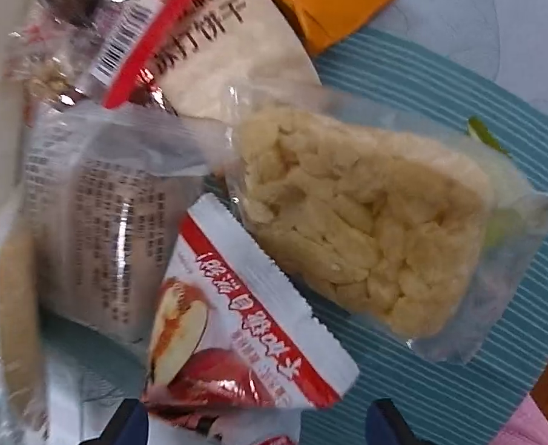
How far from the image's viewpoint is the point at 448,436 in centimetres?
14.3

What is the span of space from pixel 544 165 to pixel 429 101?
55mm

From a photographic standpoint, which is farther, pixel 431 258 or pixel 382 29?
pixel 382 29

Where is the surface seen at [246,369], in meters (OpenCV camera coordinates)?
(-0.008, 0.041, 0.099)

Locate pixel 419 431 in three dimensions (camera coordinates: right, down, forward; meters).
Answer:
(0.073, 0.097, 0.147)

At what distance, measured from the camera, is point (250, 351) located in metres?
0.101

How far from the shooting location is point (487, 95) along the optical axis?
0.127m

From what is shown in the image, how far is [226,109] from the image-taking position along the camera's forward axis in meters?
0.138

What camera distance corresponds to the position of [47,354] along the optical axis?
8.34 inches

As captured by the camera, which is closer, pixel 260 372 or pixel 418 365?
pixel 260 372

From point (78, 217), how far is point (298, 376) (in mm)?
102

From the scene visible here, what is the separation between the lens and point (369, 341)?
0.151m

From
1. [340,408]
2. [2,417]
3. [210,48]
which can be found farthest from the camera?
[340,408]

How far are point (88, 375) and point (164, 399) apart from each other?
0.437 ft

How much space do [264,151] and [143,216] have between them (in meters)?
0.051

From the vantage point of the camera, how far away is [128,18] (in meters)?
0.121

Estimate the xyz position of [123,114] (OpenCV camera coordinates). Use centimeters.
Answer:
(-5.9, -4.6, 13.8)

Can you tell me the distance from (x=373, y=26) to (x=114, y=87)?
0.343 feet

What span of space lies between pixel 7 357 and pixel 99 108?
0.105 m

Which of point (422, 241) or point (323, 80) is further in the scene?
point (323, 80)

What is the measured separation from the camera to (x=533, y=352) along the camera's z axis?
0.129 meters

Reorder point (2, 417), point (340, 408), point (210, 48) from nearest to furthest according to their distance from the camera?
point (2, 417)
point (210, 48)
point (340, 408)

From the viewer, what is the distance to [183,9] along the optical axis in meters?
0.118
